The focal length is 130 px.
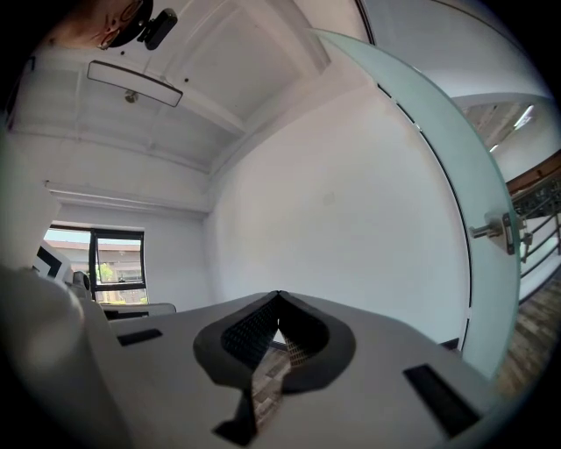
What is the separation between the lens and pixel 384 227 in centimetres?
77.9

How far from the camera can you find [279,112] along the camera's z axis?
59.76 inches

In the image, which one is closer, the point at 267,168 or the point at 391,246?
the point at 391,246

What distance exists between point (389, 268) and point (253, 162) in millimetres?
1752

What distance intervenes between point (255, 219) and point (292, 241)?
523 mm

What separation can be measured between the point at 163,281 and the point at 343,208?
2.52 metres

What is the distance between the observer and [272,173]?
136.7cm

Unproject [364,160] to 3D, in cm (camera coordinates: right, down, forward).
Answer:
(64.9, -50.9, 86.4)

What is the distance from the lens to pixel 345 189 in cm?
94.6

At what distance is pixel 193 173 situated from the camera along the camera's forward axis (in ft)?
7.36

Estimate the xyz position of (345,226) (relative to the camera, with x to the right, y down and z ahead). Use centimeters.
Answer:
(49.1, 0.3, 93.5)

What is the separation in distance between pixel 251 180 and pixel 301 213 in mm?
816

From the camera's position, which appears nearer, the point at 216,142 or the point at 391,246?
the point at 391,246

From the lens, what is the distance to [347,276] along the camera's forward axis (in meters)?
0.90

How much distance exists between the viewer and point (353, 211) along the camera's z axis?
0.91m

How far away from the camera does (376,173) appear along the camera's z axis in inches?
32.09
